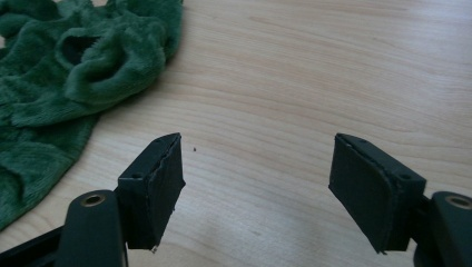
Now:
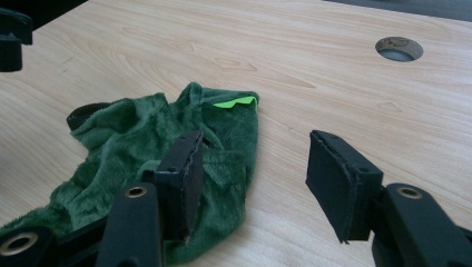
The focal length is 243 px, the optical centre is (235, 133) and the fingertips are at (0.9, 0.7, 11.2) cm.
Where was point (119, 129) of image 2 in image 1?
[38, 17]
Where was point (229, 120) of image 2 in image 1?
[152, 4]
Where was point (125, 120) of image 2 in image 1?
[44, 10]
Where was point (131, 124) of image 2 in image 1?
[53, 17]
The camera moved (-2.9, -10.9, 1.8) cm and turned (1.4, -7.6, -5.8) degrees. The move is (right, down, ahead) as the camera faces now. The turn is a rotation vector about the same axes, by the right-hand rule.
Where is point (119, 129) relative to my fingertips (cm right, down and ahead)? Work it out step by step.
Same point in image 1: (38, 17)
Lens distortion: small
Without the rotation = (38, 17) rotated by (-1.4, 7.6, 5.8) degrees = (99, 18)
Disparity in y = 18 - 129 = -111 px
Pixels from centre = 18 - 133 = -115 px
Depth = (focal length * move down - pixels from centre * move ahead) / disparity = (243 * (-10.9) - (-115) * 1.8) / (-111) = (-2648.7 - (-207)) / (-111) = -2441.7 / (-111) = 22.0 cm
Right of the camera = (x - centre x) * depth / focal length = (119 - 235) * 22.0 / 243 = -10.5 cm
Down from the camera = (y - centre y) * depth / focal length = (129 - 133) * 22.0 / 243 = -0.4 cm
From the fingertips = (right, down, depth) - fingertips = (-10.5, -0.4, 22.0) - (0.9, 0.7, 11.2) = (-11.4, -1.1, 10.8) cm
Between the fingers? no
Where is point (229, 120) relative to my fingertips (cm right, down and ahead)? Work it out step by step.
Same point in image 1: (152, 4)
Lens distortion: small
Without the rotation = (152, 4) rotated by (-1.4, 7.6, 5.8) degrees = (200, 10)
Disparity in y = 10 - 120 = -110 px
Pixels from centre = 10 - 133 = -123 px
Depth = (focal length * move down - pixels from centre * move ahead) / disparity = (243 * (-10.9) - (-123) * 1.8) / (-110) = (-2648.7 - (-221.4)) / (-110) = -2427.3 / (-110) = 22.1 cm
Right of the camera = (x - centre x) * depth / focal length = (229 - 235) * 22.1 / 243 = -0.5 cm
Down from the camera = (y - centre y) * depth / focal length = (120 - 133) * 22.1 / 243 = -1.2 cm
From the fingertips = (right, down, depth) - fingertips = (-0.5, -1.2, 22.1) - (0.9, 0.7, 11.2) = (-1.4, -1.9, 10.9) cm
Between the fingers? no
